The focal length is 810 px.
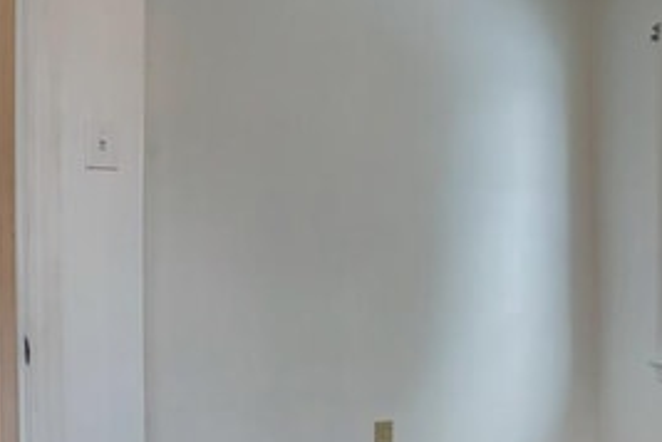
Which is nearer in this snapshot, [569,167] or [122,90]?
[122,90]

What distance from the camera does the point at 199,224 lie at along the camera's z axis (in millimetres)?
2894

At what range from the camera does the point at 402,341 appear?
10.5 ft

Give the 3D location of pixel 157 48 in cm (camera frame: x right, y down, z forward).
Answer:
(-55, -57, 285)

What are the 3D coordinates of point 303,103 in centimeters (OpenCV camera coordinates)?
(-8, -43, 305)

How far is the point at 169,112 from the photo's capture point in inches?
113

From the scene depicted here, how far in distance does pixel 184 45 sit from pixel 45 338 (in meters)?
1.24

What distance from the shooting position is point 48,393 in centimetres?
200

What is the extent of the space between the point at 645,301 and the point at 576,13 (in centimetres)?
134

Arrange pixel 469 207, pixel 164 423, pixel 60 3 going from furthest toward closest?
pixel 469 207 > pixel 164 423 > pixel 60 3

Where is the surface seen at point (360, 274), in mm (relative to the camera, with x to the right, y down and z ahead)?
(128, 206, 3141)

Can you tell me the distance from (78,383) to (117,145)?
56 centimetres

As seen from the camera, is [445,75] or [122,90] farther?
[445,75]

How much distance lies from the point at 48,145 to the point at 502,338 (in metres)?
2.07

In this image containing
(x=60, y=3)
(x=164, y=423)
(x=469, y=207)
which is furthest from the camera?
(x=469, y=207)

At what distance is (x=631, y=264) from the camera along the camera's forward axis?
3388 mm

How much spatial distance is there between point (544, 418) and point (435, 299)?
2.58ft

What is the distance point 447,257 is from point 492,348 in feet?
1.48

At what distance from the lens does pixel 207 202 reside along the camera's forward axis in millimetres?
2907

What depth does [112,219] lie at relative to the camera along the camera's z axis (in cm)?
205

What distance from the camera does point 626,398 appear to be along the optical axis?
3.42 m

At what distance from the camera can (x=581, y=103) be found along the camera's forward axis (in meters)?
3.58

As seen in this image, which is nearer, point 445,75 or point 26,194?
point 26,194
